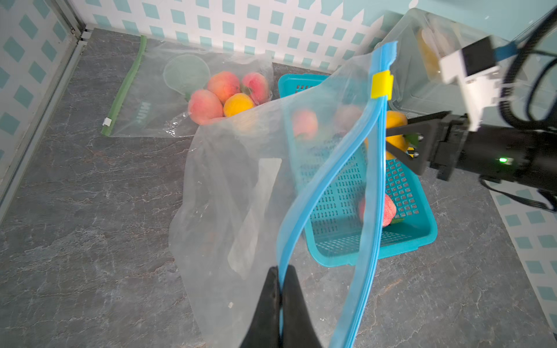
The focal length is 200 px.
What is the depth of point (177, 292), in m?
0.316
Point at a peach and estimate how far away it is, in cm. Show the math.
Position in the image: (223, 83)
Edge pixels: (215, 94), (235, 75)
Size in the image = sqrt((235 - 215)**2 + (94 - 75)**2) = 28 px
True size ~ 6.1 cm
Depth = focal length * true size / size in the image = 200 * 6.1 / 28 = 43.6 cm
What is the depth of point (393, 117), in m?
0.301
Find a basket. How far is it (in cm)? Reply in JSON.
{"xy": [333, 226], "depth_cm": 42.5}
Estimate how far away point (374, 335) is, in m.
0.364
